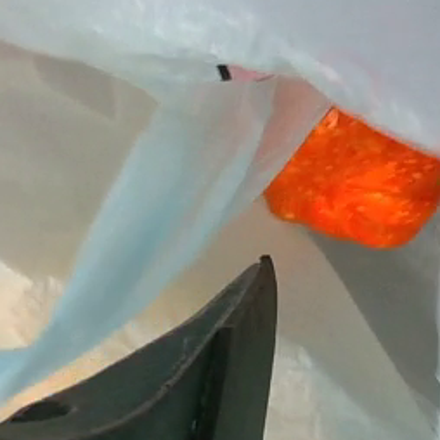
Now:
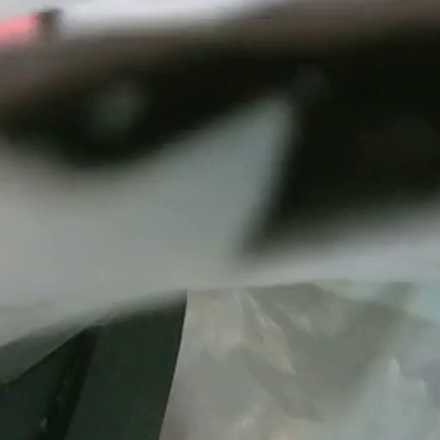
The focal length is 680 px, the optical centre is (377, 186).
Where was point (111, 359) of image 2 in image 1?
on the gripper
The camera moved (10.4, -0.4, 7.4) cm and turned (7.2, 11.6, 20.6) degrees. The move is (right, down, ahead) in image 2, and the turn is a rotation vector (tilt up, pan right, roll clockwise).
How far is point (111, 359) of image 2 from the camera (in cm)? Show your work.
In image 1: it moves with the camera, so can't triangulate
Depth ≈ 10.9 cm
